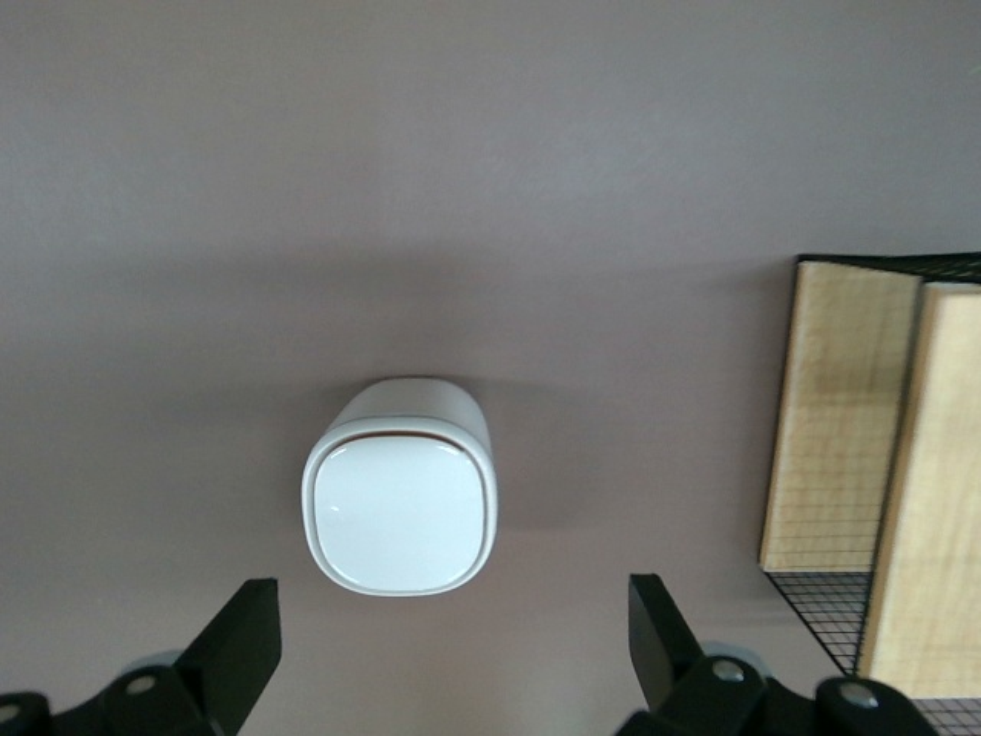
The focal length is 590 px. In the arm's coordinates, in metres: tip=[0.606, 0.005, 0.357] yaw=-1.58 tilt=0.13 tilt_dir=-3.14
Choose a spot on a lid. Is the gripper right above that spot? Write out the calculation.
Lid: at (400, 505)
Where the gripper would land: (486, 324)
Error right in the image ≈ -0.057 m
Error up in the image ≈ -0.096 m
Image right, in the arm's axes = (cos(yaw), sin(yaw)) = (cos(-1.58), sin(-1.58)) = (-0.009, -1.000)
Image up, in the arm's axes = (-sin(yaw), cos(yaw)) = (1.000, -0.009)
Move = error right × image right + error up × image up = -0.057 × (-0.009, -1.000) + (-0.096) × (1.000, -0.009) = (-0.095, 0.058) m
Target = tip + move = (0.606, 0.005) + (-0.095, 0.058) = (0.511, 0.063) m
Length of the move = √((-0.095)² + 0.058²) = 0.111 m
Lined up (within 0.02 m)? 0.111 ≥ 0.02, so no
